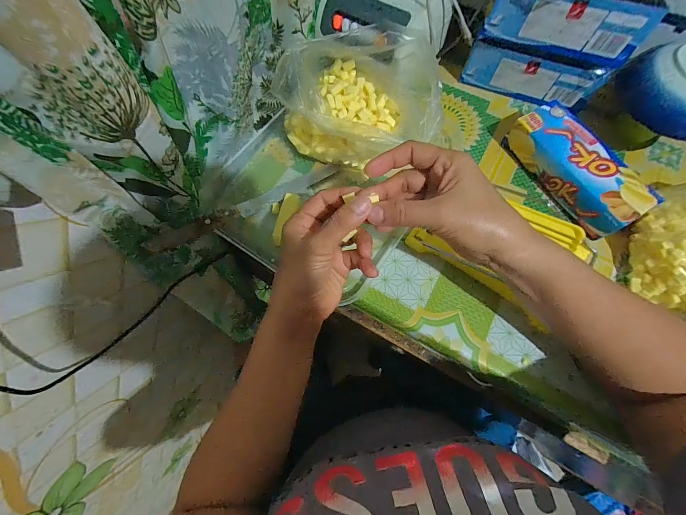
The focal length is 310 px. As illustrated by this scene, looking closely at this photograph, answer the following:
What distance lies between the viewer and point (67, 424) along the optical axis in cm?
35.4

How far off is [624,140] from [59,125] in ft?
2.014

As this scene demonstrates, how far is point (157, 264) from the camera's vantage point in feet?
1.185

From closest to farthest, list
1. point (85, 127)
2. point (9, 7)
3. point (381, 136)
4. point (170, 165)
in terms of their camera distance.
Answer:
point (9, 7), point (85, 127), point (170, 165), point (381, 136)

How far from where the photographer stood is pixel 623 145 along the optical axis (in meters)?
0.426

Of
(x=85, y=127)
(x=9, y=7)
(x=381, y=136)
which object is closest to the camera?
(x=9, y=7)

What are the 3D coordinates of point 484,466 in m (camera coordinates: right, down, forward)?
(0.108, 0.159, 0.232)

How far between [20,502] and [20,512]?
0.017m

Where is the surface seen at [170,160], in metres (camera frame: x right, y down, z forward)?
(-0.134, -0.075, 0.237)

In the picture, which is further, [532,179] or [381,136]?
[532,179]

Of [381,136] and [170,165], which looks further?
[381,136]

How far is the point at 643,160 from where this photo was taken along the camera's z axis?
16.66 inches

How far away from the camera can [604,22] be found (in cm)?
34.6

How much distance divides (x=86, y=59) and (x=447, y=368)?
423mm

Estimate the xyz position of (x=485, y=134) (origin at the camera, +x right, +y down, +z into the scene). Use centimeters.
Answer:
(20.3, -17.6, 43.6)

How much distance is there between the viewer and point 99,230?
276 millimetres

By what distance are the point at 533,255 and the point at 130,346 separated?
46.2 centimetres

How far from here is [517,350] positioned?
334 millimetres

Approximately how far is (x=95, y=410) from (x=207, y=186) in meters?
0.319

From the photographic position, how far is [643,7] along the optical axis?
1.080 ft

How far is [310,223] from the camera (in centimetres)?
27.6

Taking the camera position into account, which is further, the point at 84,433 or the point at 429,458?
the point at 84,433

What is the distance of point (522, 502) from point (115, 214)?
1.308 ft
